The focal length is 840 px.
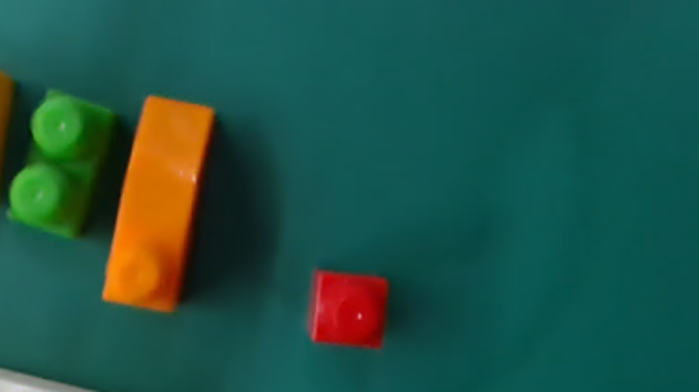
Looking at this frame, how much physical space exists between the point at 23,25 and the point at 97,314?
0.144m

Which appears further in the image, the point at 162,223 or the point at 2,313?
the point at 2,313

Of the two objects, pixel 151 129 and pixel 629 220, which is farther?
pixel 629 220

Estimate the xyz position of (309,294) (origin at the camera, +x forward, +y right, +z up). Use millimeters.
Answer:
(407, -19, -48)

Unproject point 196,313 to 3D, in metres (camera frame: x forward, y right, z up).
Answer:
(0.400, -0.074, -0.057)

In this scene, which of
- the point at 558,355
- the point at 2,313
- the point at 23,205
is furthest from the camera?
the point at 558,355

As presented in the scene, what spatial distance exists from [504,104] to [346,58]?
79 millimetres

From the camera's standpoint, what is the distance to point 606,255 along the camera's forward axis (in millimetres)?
422

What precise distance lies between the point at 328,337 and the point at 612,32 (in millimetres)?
204

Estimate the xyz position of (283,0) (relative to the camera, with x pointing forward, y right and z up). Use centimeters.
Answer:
(41.1, -3.2, 9.4)

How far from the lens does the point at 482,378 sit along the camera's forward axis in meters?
0.414

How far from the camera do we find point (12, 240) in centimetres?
39.2

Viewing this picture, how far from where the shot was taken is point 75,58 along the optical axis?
0.399 m

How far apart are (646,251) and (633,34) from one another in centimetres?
10.5

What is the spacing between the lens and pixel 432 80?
0.417 m

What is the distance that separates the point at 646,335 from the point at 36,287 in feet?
0.974

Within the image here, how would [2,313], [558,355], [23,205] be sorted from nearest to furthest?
[23,205], [2,313], [558,355]

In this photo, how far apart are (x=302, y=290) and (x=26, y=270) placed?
0.134 metres

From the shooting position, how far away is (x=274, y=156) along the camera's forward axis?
1.336 feet

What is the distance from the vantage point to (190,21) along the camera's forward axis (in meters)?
0.406

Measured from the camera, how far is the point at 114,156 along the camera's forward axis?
398 millimetres

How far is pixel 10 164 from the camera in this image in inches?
15.48

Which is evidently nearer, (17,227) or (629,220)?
(17,227)
